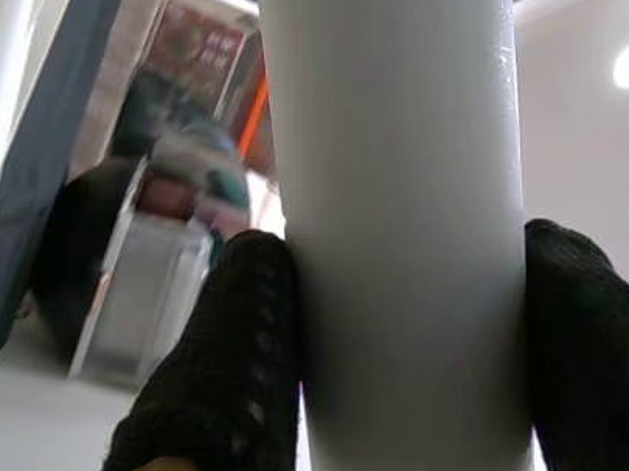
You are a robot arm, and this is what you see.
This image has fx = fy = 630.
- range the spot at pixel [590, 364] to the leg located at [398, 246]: 25 mm.
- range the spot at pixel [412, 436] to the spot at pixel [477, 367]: 12 mm.
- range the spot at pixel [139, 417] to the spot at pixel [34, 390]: 875 mm.
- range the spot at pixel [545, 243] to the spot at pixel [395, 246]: 23 mm.
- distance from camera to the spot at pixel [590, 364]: 68 mm.
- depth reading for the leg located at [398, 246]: 75 mm.
